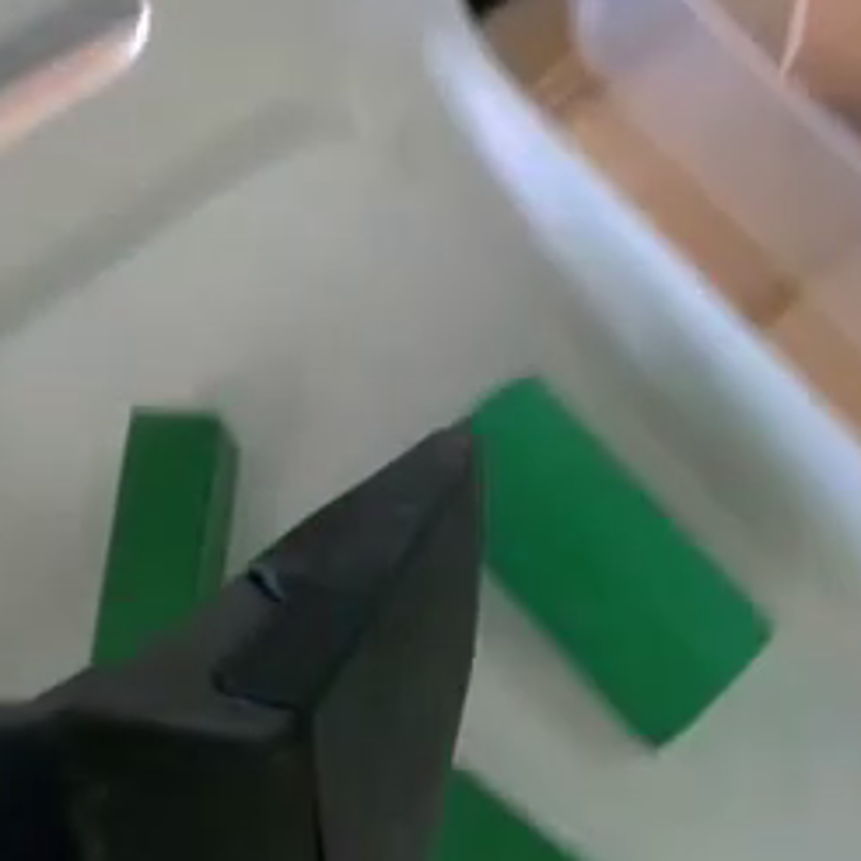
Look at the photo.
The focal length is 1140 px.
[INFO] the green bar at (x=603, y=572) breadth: 3cm.
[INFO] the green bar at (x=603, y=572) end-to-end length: 6cm.
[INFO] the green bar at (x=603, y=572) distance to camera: 19cm.
